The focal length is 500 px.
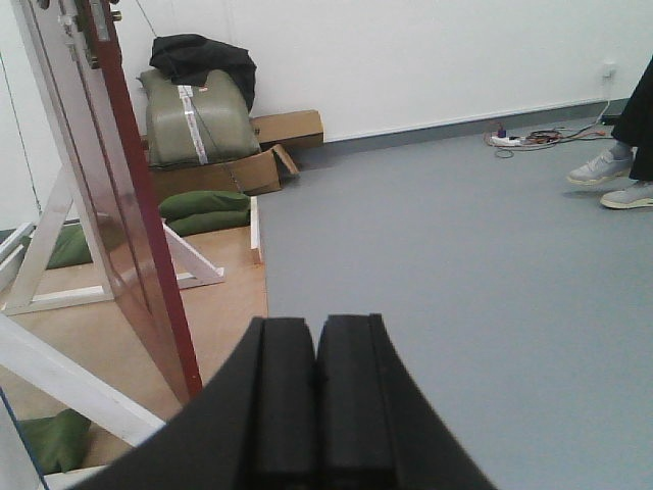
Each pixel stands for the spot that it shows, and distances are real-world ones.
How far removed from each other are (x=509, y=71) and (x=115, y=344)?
3.03 meters

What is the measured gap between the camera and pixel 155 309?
129.0cm

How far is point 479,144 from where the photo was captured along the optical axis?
3403 millimetres

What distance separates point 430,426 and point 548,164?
311.4cm

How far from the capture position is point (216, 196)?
8.201ft

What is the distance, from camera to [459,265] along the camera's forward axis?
1969 mm

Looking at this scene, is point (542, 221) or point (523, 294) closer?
point (523, 294)

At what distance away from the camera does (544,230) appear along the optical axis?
2.17 meters

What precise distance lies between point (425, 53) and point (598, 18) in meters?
1.19

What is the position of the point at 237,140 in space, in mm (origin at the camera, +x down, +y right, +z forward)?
(-464, -438, 2834)

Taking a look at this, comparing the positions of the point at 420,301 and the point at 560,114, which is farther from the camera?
the point at 560,114

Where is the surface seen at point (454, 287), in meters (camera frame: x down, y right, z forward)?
(0.232, 0.502, 1.832)

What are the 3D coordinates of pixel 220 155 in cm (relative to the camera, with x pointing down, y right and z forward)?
(-37.9, -53.1, 284.2)

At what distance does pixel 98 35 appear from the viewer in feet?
3.08

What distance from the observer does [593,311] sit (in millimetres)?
1612

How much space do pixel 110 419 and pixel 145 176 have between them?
534mm

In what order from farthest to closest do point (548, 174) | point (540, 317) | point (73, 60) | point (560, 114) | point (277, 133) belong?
1. point (560, 114)
2. point (277, 133)
3. point (548, 174)
4. point (540, 317)
5. point (73, 60)

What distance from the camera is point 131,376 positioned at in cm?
156.4

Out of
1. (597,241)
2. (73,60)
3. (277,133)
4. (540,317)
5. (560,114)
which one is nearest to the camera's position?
(73,60)

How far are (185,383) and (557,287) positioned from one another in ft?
4.18

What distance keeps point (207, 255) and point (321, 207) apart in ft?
2.29

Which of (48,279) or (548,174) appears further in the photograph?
(548,174)

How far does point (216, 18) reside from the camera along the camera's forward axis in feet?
10.17
